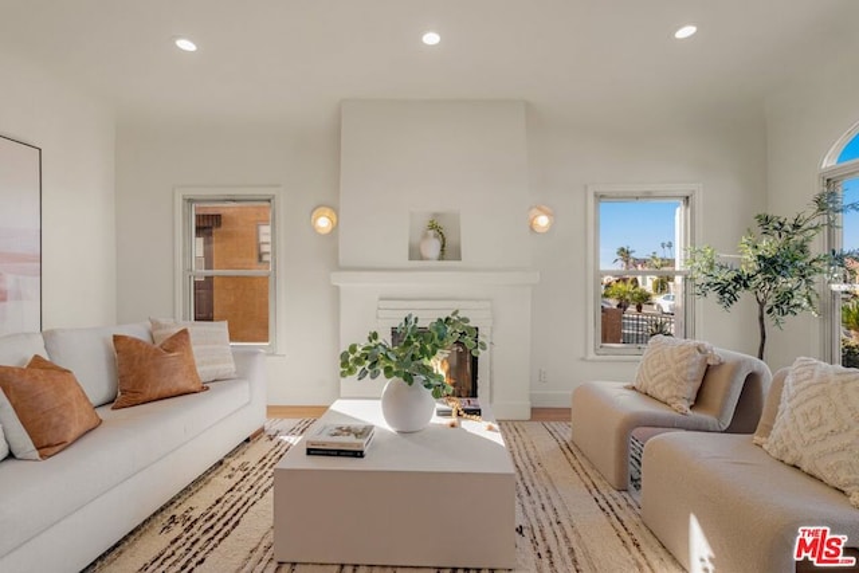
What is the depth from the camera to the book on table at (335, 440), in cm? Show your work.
Opposite edges: (306, 439), (370, 442)
Real size across the view ≈ 26.5 cm
Apparent size = √((370 − 306)² + (442 − 439)²) = 64 px
Focal length ≈ 470 px
Distance from the camera = focal length × real size / apparent size = 470 × 26.5 / 64 = 194.6 cm
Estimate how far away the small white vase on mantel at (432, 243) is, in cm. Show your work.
Opposite edges: (430, 230), (430, 260)
Real size across the view ≈ 26.2 cm
Apparent size = 260 − 230 = 30 px
Distance from the camera = focal length × real size / apparent size = 470 × 26.2 / 30 = 410.5 cm
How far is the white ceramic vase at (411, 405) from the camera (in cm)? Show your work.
Opposite edges: (380, 404), (436, 404)
Real size across the view ≈ 25.8 cm
Apparent size = 436 − 380 = 56 px
Distance from the camera = focal length × real size / apparent size = 470 × 25.8 / 56 = 216.5 cm
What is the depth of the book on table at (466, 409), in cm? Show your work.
Opposite edges: (436, 407), (480, 407)
Real size across the view ≈ 24.1 cm
Apparent size = 480 − 436 = 44 px
Distance from the camera = focal length × real size / apparent size = 470 × 24.1 / 44 = 257.4 cm
